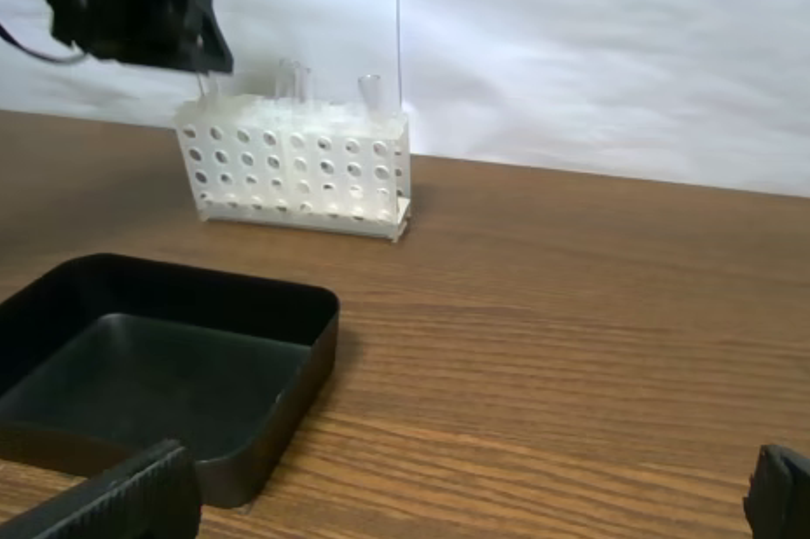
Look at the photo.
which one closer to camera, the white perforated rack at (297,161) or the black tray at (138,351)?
Looks like the black tray.
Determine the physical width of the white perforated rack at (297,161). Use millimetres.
Approximately 99 mm.
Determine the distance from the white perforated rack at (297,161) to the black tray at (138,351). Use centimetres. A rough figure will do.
Just about 18 cm.
